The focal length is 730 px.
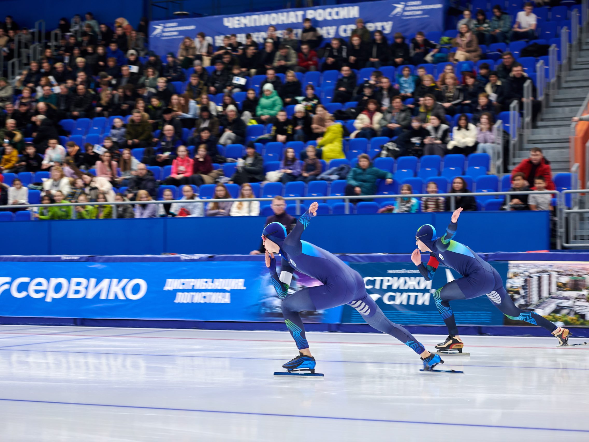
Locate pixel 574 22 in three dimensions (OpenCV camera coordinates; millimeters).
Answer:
(6117, -4328, 16056)

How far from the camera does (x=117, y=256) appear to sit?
1173 centimetres

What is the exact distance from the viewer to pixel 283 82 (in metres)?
17.6

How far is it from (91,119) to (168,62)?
8.39ft

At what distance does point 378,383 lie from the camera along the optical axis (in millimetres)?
5809

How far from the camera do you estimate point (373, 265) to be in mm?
10748

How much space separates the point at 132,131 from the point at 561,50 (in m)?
9.71

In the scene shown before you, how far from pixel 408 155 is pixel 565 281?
196 inches

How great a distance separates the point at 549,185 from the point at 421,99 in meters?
3.72

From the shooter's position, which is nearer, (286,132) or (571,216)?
(571,216)

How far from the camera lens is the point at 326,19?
1956 centimetres

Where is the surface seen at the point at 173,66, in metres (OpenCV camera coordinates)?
(-3.20, -4.06, 19.29)

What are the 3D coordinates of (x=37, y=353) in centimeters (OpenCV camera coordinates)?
(-283, 145, 801)

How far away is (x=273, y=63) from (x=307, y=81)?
120 centimetres

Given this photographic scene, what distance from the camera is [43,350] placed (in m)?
8.27

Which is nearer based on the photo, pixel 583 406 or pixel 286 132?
pixel 583 406

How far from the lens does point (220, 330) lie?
1098 centimetres

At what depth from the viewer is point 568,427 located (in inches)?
162

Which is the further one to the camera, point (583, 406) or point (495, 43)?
point (495, 43)

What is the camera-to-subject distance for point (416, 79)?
15672 mm

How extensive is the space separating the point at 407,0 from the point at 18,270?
38.9 ft

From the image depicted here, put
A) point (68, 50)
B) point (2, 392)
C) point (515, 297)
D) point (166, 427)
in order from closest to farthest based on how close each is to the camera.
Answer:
point (166, 427) < point (2, 392) < point (515, 297) < point (68, 50)

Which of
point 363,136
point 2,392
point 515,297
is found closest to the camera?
point 2,392
